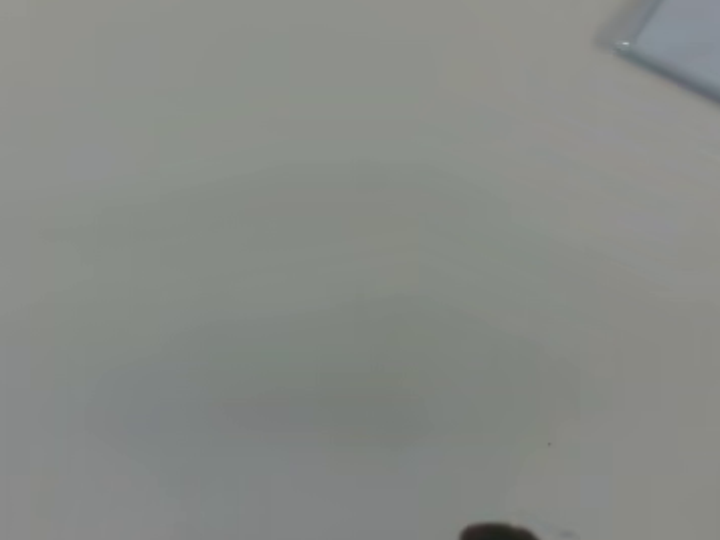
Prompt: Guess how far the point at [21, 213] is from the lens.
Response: 0.539 m

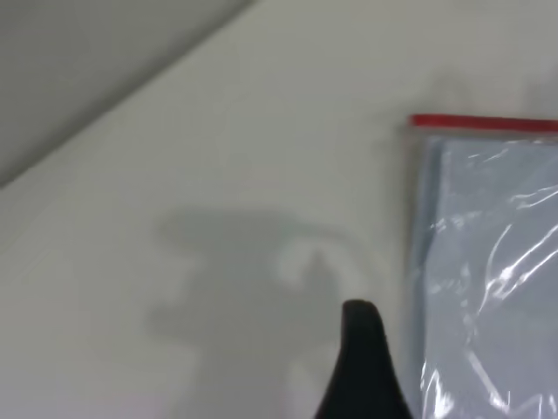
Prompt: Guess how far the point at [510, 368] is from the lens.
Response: 0.394 m

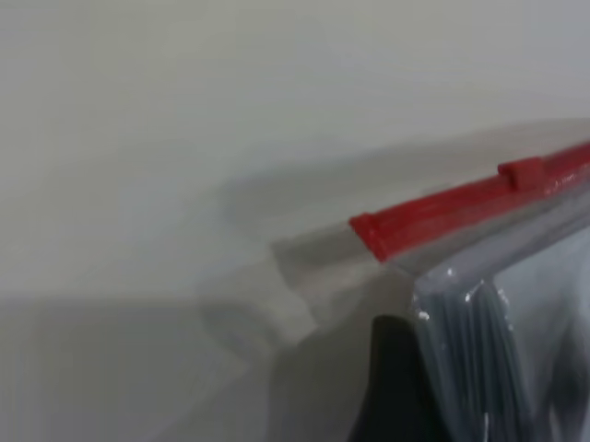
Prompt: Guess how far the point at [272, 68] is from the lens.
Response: 0.155 m

